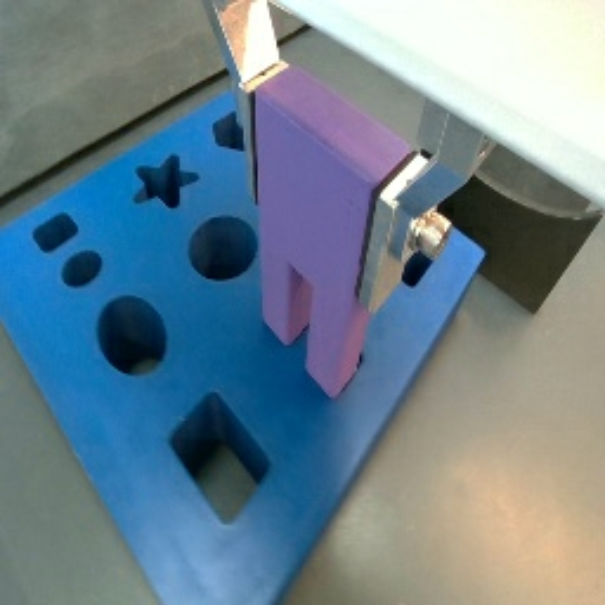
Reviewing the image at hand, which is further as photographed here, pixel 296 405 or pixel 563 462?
pixel 563 462

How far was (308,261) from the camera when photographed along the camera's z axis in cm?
15.0

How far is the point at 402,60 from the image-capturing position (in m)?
0.076

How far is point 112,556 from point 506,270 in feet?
0.970

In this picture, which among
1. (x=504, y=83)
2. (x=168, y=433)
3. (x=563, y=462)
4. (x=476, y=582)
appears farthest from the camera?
(x=563, y=462)

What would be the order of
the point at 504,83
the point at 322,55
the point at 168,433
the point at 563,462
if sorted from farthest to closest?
the point at 322,55 > the point at 563,462 > the point at 168,433 > the point at 504,83

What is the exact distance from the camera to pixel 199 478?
0.689ft

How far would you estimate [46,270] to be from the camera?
212 mm

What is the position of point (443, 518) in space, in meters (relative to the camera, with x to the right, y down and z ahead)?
(0.083, 0.090, 0.206)

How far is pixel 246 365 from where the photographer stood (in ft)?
0.622

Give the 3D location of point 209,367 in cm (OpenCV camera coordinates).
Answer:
(-4.4, 2.4, 18.8)

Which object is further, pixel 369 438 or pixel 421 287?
pixel 421 287

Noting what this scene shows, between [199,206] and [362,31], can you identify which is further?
[199,206]

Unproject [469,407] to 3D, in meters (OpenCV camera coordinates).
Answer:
(0.113, 0.050, 0.239)

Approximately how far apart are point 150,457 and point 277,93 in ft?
0.416

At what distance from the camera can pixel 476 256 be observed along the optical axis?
0.773 ft

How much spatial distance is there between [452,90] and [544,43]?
0.015 m

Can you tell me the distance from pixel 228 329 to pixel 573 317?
26.2 centimetres

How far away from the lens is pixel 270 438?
17.2 centimetres

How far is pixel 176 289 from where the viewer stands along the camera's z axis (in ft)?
0.691

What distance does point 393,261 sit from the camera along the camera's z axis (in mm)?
129

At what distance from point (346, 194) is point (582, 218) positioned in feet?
0.667

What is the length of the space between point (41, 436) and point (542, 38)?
264 mm
